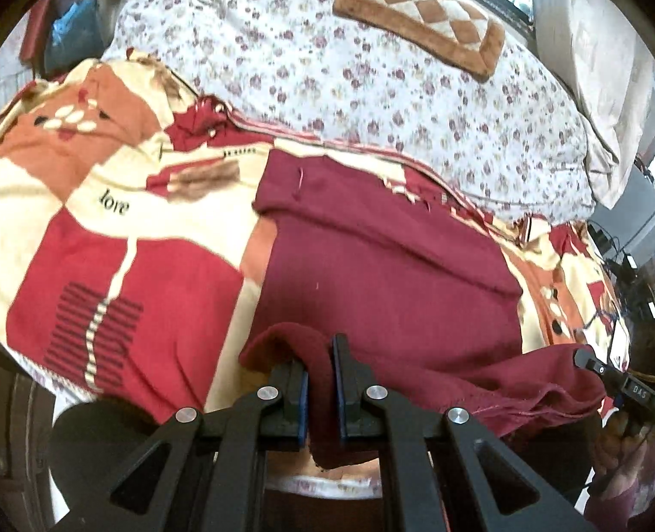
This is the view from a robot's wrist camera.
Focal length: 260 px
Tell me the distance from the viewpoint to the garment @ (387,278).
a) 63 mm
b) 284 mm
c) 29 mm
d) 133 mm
b
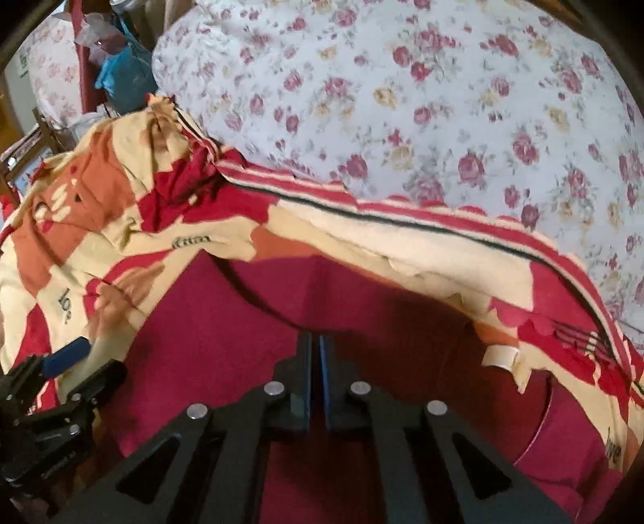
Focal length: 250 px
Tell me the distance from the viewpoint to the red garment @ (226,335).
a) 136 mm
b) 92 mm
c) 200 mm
a
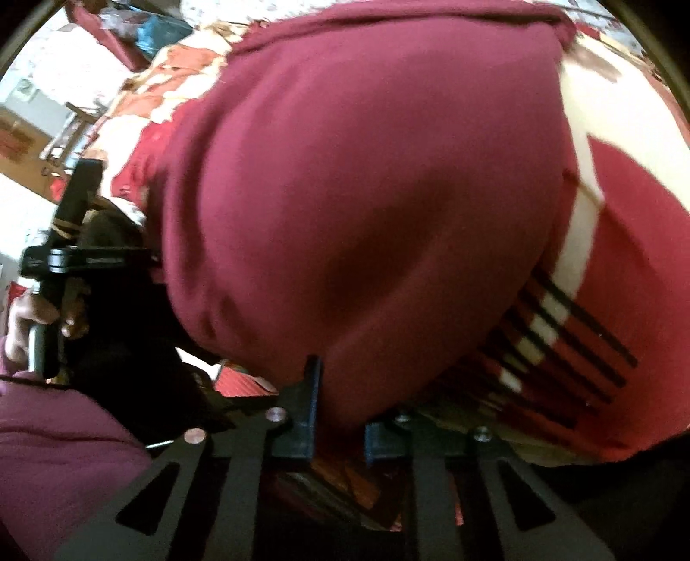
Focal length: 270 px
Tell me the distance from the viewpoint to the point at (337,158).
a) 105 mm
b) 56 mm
a
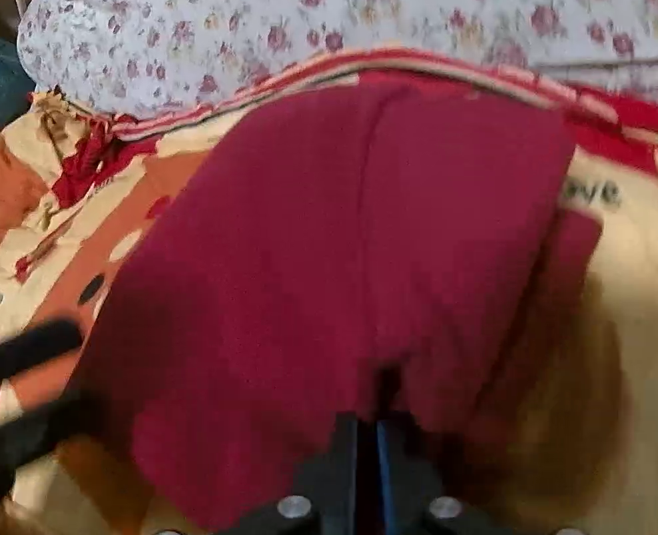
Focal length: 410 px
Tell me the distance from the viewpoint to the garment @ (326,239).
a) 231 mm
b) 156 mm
b
